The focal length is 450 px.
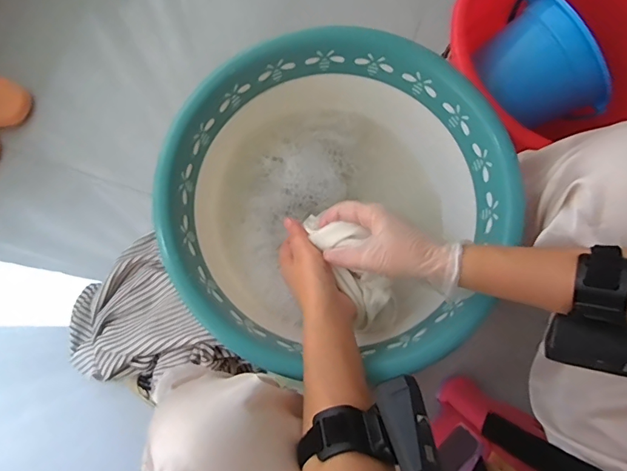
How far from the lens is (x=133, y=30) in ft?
5.01

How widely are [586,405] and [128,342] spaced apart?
0.60 metres

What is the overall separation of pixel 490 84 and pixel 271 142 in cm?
40.9

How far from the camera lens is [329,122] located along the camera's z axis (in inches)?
23.03

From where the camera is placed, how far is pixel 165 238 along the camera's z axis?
0.45 m

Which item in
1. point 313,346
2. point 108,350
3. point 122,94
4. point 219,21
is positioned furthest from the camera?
point 219,21

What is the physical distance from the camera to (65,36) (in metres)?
1.30

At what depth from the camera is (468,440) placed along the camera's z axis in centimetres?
63.8

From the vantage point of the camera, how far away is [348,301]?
456 mm

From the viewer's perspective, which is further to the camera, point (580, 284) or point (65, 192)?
point (65, 192)

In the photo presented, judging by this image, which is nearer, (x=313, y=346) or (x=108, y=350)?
(x=313, y=346)

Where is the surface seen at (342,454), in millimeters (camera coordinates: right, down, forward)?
(21, 159, 334)

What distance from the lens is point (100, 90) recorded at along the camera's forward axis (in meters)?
1.47

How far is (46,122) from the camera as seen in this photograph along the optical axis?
4.279 ft

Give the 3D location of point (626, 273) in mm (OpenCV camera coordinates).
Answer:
(237, 29, 350)

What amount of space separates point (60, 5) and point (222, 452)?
1.38m

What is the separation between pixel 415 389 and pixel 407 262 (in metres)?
0.11

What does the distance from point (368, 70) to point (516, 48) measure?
301 millimetres

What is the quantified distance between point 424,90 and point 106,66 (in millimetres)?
1321

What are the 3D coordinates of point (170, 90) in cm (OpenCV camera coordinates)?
(-56.6, -57.3, 176.3)

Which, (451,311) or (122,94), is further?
(122,94)

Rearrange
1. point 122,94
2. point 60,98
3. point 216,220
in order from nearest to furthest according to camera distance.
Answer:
point 216,220 → point 60,98 → point 122,94

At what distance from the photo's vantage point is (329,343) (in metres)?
0.41
